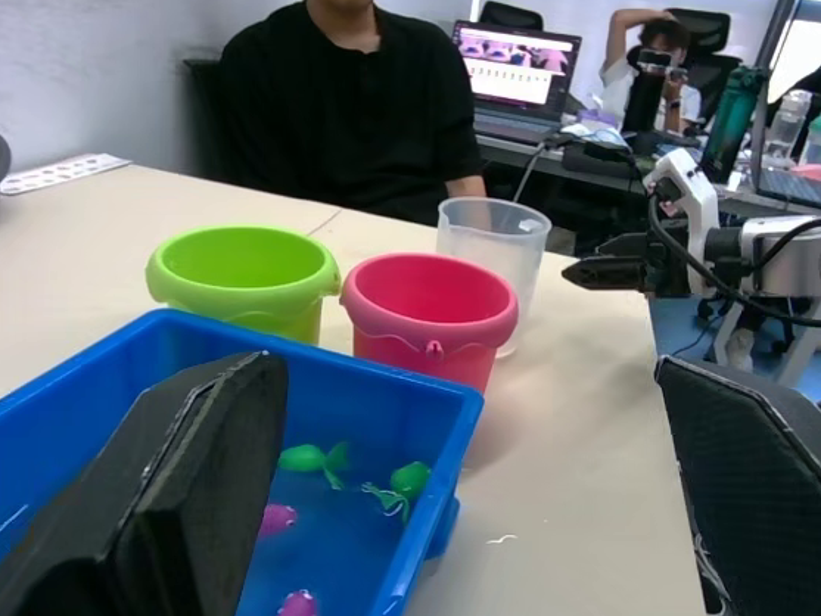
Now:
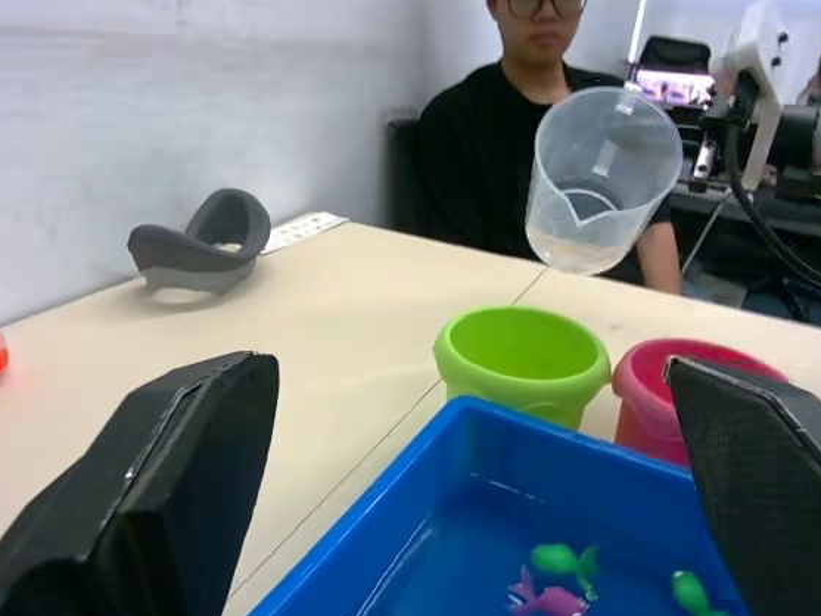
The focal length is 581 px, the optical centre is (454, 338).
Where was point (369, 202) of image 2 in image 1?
[163, 145]
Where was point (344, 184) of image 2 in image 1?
[131, 126]
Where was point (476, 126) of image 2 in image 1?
[279, 67]
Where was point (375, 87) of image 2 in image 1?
[159, 17]
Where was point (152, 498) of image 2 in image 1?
on the gripper
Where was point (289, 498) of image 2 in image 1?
out of view
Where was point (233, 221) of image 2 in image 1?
out of view
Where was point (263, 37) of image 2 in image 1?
out of view
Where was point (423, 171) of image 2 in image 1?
[226, 115]
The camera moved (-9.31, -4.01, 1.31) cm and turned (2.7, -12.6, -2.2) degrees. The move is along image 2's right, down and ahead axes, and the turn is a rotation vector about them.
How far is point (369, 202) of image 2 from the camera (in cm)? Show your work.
Match in image 1: (163, 145)
Lens distortion: small
With the camera's turn undone = (163, 145) rotated by (-2.7, 12.6, 2.2) degrees = (318, 181)
Disparity in x = 318 - 369 = -51 px
Pixels from centre = 318 - 454 = -136 px
Depth = (focal length * move right - pixels from centre * move ahead) / disparity = (581 * (-9.31) - (-136) * 1.31) / (-51) = (-5409.11 - (-178.16)) / (-51) = -5230.95 / (-51) = 102.6 cm
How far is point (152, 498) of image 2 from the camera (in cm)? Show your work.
Match in image 1: it moves with the camera, so can't triangulate
Depth ≈ 5.9 cm
